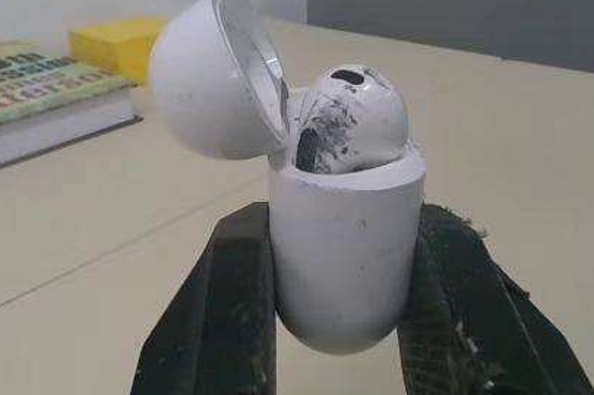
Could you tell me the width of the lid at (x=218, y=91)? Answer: around 17 mm
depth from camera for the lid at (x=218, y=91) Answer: around 64 mm
